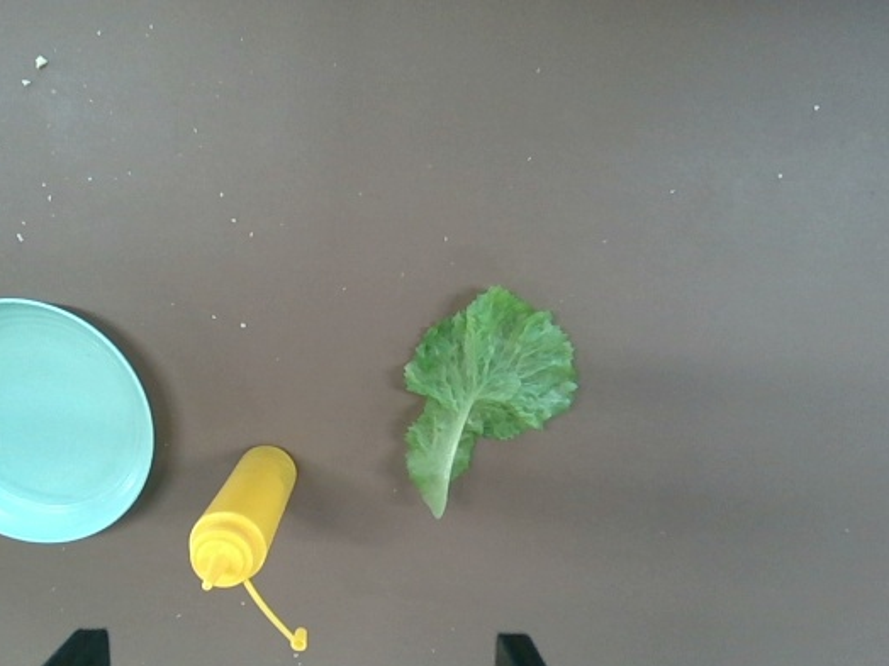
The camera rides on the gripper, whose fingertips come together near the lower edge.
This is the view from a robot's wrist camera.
> In the picture from the camera on the wrist, what's the up/down difference between the green lettuce leaf and the gripper's direction line in inches?
up by 2.1
> how much to nudge the hand left or right for the green lettuce leaf
Answer in inches.
right by 4.6
> How much should the hand move in the plane perpendicular to the gripper's axis to point right at the mint-green plate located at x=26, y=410 in inches?
left by 9.7; up by 0.7
> left or right of the jaws: the yellow squeeze bottle
left
> Would the gripper still be short of the mint-green plate after advancing 30 inches in the direction it points?
No.
